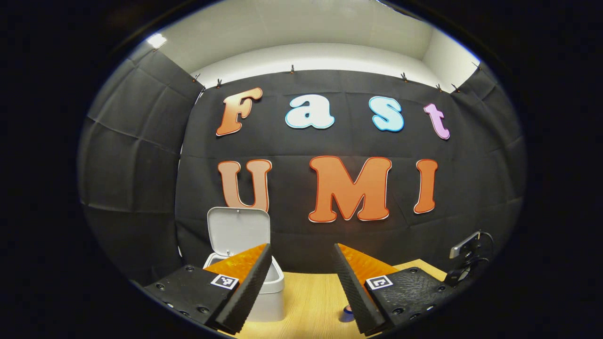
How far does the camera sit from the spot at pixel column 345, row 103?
Roughly 28.6 in.
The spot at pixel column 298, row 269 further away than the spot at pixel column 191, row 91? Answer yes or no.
No
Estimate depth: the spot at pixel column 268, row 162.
It's about 28.1 in away.
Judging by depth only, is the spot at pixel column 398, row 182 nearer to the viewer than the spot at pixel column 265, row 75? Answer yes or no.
Yes
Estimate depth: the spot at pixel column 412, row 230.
Roughly 22.7 in from the viewpoint.
